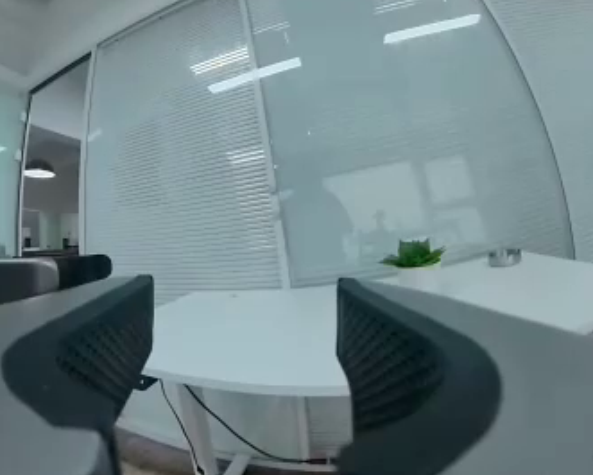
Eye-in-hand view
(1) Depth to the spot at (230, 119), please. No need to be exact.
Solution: 105 centimeters
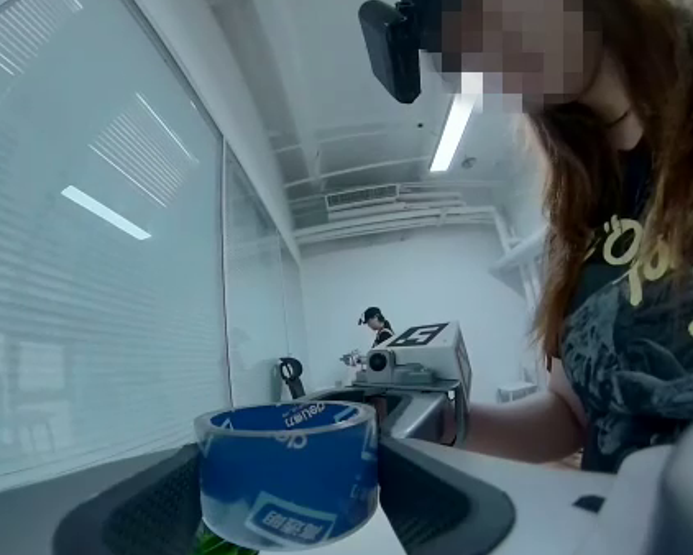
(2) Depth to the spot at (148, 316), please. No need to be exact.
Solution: 50 centimeters
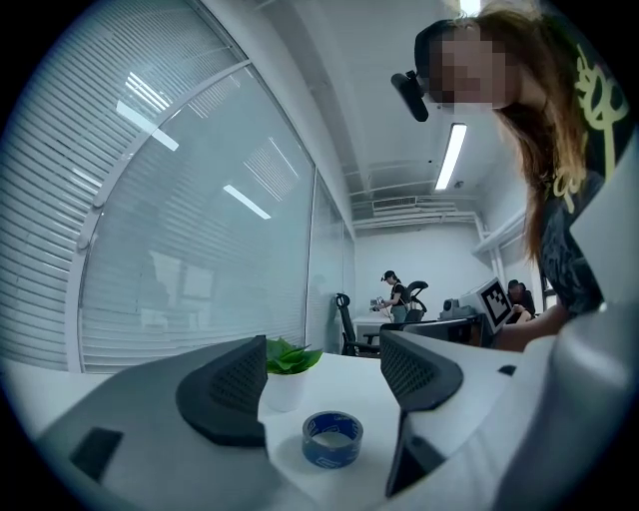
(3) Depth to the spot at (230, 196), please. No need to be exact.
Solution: 53 centimeters
